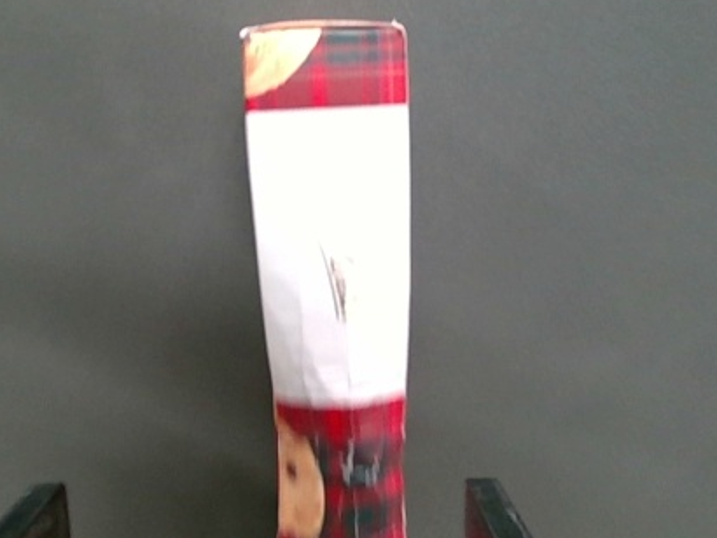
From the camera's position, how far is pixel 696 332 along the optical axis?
27.4 centimetres

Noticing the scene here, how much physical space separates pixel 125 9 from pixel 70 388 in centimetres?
14.6

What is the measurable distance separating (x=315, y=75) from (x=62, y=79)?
123 mm

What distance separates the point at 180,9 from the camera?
0.24 metres

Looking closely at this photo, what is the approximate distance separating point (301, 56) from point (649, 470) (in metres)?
0.22

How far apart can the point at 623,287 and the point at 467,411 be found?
3.03 inches

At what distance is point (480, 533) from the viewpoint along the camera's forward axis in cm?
13.3

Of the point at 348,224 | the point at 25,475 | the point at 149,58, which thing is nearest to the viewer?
the point at 348,224

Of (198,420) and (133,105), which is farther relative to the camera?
(198,420)

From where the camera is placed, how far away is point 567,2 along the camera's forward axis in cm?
24.9

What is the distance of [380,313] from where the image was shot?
0.18 meters

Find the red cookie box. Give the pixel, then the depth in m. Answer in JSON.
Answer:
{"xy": [329, 362], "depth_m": 0.179}

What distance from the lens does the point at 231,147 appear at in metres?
0.25

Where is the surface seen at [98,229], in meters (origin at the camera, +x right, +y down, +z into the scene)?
(-0.099, -0.015, 0.251)

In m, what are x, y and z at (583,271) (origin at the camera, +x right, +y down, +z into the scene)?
(0.086, 0.001, 0.266)

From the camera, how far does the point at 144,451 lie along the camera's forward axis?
267mm

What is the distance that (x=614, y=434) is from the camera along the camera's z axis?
279mm

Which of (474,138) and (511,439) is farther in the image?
(511,439)
